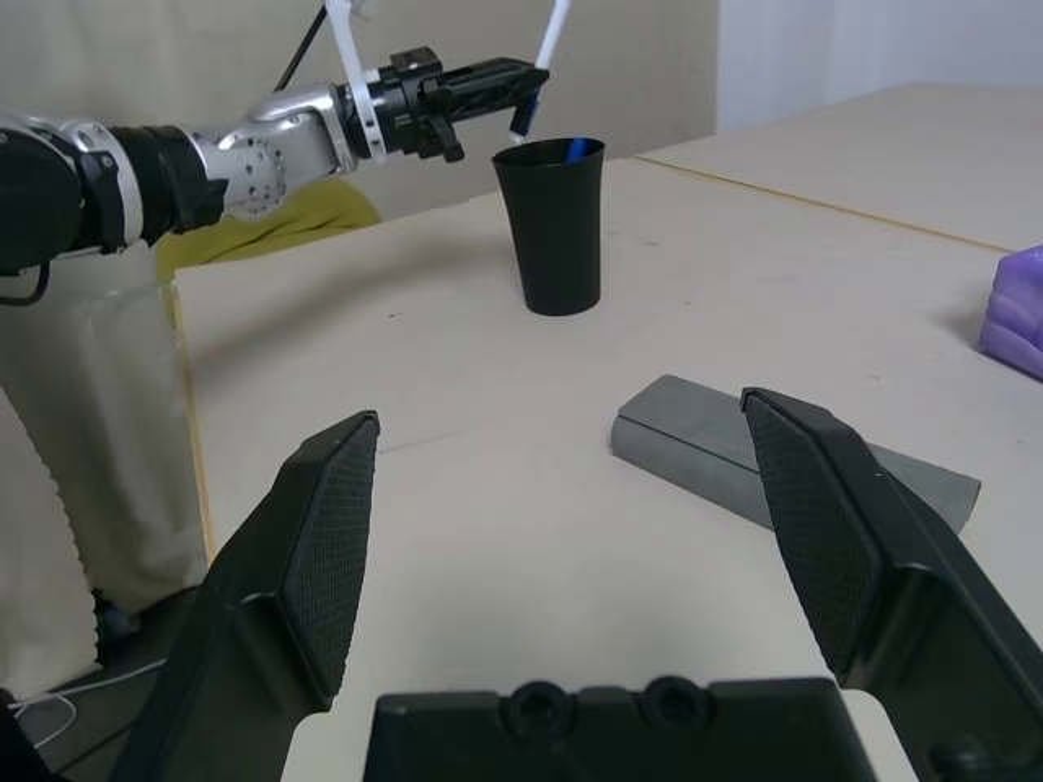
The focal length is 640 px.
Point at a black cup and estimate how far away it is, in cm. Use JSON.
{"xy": [548, 178], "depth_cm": 44.6}
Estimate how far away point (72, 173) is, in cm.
32.5
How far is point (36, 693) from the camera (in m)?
1.144
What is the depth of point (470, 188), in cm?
126.8
